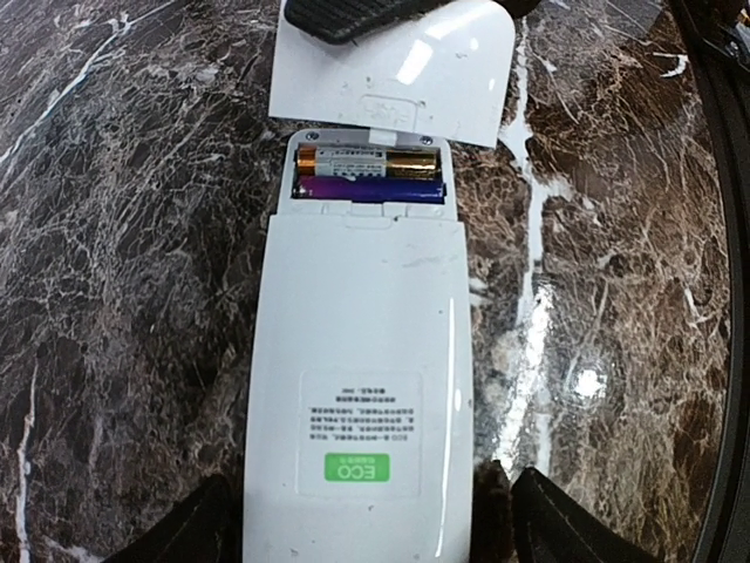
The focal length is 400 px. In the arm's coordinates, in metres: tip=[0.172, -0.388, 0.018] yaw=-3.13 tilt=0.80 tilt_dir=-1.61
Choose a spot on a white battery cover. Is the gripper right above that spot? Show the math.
White battery cover: at (393, 72)
Where the gripper would land: (374, 496)
Offset right in the image ~ 0.003 m
Offset up in the image ~ 0.090 m
Image right, in the arm's axes = (cos(yaw), sin(yaw)) = (cos(-3.13), sin(-3.13)) = (-1.000, -0.012)
Image up, in the arm's axes = (-sin(yaw), cos(yaw)) = (0.012, -1.000)
Move = offset right * image right + offset up * image up = 0.003 * (-1.000, -0.012) + 0.090 * (0.012, -1.000) = (-0.002, -0.090) m
Target = tip + move = (0.172, -0.388) + (-0.002, -0.090) = (0.170, -0.478) m
Distance to move = sqrt((-0.002)**2 + (-0.090)**2) = 0.090 m
Lined up (within 0.02 m)? 0.090 >= 0.02, so no
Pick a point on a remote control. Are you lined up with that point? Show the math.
Remote control: at (356, 386)
Where the gripper would land: (374, 496)
Offset right in the image ~ -0.005 m
Offset up in the image ~ 0.028 m
Image right, in the arm's axes = (cos(yaw), sin(yaw)) = (cos(-3.13), sin(-3.13)) = (-1.000, -0.012)
Image up, in the arm's axes = (-sin(yaw), cos(yaw)) = (0.012, -1.000)
Move = offset right * image right + offset up * image up = -0.005 * (-1.000, -0.012) + 0.028 * (0.012, -1.000) = (0.005, -0.028) m
Target = tip + move = (0.172, -0.388) + (0.005, -0.028) = (0.177, -0.416) m
Distance to move = sqrt(0.005**2 + (-0.028)**2) = 0.028 m
Lined up (within 0.02 m)? 0.028 >= 0.02, so no
